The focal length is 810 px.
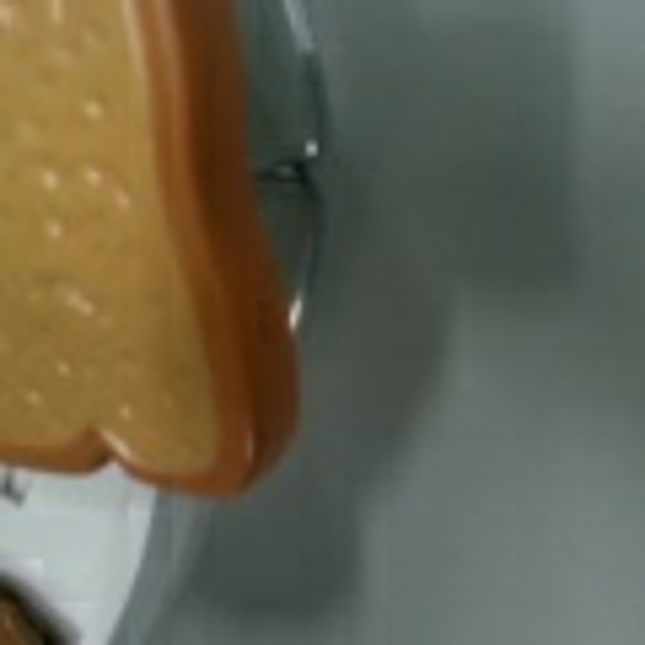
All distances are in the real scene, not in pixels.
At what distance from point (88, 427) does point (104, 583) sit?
0.168ft

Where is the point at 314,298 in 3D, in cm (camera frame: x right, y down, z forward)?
(-0.9, -1.4, 22.2)

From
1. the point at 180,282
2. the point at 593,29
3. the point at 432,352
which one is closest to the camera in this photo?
the point at 180,282

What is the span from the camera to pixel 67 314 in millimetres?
114

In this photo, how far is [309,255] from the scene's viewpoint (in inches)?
8.51

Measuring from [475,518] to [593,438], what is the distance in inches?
1.62

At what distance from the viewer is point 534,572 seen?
0.726ft

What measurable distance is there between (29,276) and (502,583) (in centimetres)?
16.0

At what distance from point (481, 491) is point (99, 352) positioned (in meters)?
0.134

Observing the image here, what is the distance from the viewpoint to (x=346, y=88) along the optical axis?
0.201 metres

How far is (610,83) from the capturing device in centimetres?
17.8

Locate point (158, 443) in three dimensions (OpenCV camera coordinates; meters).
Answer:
(-0.027, 0.013, 0.114)

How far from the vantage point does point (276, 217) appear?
0.699ft

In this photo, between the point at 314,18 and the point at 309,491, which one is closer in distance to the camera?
the point at 314,18

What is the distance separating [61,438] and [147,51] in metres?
0.060

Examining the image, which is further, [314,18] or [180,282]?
[314,18]

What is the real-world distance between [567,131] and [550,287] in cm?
3.6

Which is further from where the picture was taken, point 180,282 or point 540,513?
point 540,513

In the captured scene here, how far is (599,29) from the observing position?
0.176 meters

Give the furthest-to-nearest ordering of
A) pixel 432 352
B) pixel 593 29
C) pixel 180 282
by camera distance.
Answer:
pixel 432 352 → pixel 593 29 → pixel 180 282

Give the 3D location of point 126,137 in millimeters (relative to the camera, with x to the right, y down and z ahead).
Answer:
(-27, -25, 99)

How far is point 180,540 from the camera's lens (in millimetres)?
149

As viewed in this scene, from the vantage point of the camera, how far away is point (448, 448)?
0.724ft
